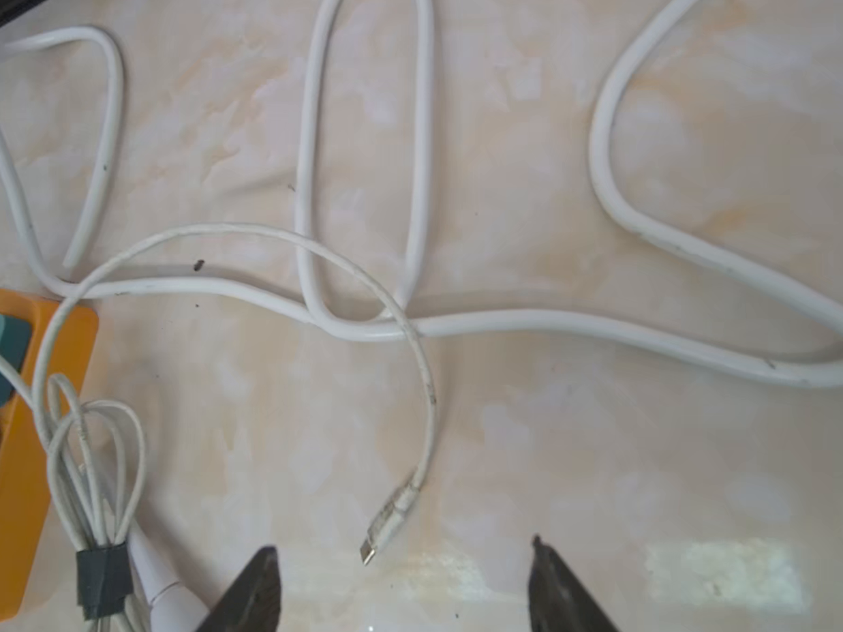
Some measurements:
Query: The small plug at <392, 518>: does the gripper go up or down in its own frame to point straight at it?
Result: To aim directly at the small plug at <392, 518>, the end effector must shift, in its own frame, down.
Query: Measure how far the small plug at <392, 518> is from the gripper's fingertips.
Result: Measured from the fingertips, the small plug at <392, 518> is 3.3 inches away.
